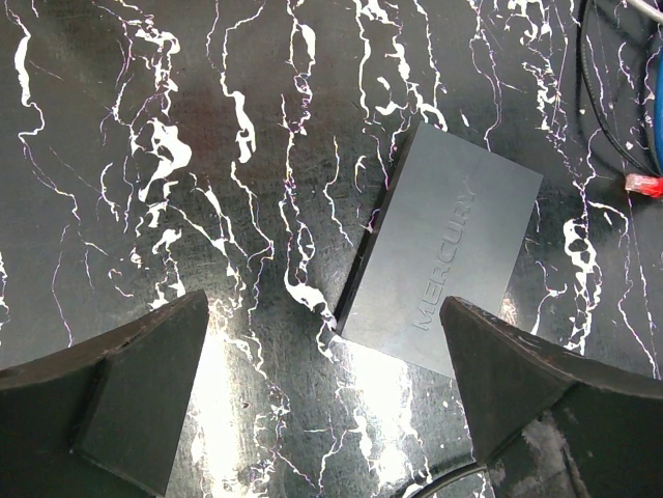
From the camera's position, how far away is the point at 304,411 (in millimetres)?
280

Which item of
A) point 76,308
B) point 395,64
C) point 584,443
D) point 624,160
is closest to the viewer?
point 584,443

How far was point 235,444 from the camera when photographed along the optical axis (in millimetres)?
273

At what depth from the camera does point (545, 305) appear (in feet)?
1.01

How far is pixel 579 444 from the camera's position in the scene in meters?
0.07

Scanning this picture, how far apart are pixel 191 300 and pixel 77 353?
0.05 metres

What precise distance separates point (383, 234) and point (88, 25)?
25.2cm

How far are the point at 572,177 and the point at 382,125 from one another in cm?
15.9

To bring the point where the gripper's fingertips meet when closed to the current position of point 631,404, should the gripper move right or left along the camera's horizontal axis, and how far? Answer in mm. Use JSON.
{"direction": "right", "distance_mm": 46}

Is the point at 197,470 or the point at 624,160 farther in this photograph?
the point at 624,160

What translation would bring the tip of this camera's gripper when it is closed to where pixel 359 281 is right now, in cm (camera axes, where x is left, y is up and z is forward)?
(-2.0, 0.0, 11.8)

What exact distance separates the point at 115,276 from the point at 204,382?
93mm

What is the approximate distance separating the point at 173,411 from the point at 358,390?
0.623ft

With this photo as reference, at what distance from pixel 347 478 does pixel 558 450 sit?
9.40 inches

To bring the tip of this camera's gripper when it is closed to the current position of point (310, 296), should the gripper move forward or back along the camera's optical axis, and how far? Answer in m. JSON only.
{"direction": "forward", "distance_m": 0.137}

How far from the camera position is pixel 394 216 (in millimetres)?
272

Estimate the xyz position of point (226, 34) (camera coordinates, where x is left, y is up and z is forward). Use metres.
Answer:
(0.078, 0.159, 0.292)

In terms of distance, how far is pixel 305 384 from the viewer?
0.924ft

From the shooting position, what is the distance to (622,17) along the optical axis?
33.6 centimetres

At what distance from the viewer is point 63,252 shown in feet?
0.88

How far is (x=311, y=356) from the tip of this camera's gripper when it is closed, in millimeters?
145

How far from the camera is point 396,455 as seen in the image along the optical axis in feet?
0.94

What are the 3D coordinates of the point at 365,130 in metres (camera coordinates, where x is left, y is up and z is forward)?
(-0.024, 0.091, 0.300)

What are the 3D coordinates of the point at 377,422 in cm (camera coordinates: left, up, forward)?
(-3.2, -12.1, 28.6)

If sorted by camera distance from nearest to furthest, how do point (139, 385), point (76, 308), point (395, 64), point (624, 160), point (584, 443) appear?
1. point (584, 443)
2. point (139, 385)
3. point (76, 308)
4. point (395, 64)
5. point (624, 160)

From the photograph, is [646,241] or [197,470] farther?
[646,241]

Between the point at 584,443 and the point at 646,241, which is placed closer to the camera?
the point at 584,443
